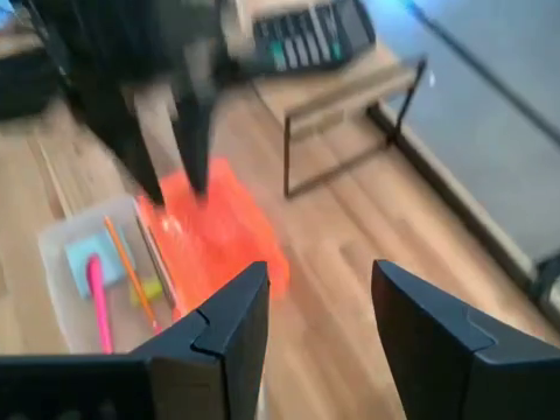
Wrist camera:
> The surface at [90, 176] or the surface at [474, 147], which one's closer?
Options: the surface at [474, 147] | the surface at [90, 176]
the surface at [90, 176]
> Depth comparison between the surface at [114, 50] and the surface at [242, 209]: which is farther?
Options: the surface at [242, 209] | the surface at [114, 50]
the surface at [242, 209]
> Can you measure the surface at [273, 342] to the surface at [383, 362]?
Options: 27 centimetres | 53 centimetres | 14 centimetres
14 centimetres
> How far does the camera sit from the surface at [512, 282]?
Options: 28 centimetres | 16 centimetres | 94 centimetres | 52 centimetres
52 centimetres
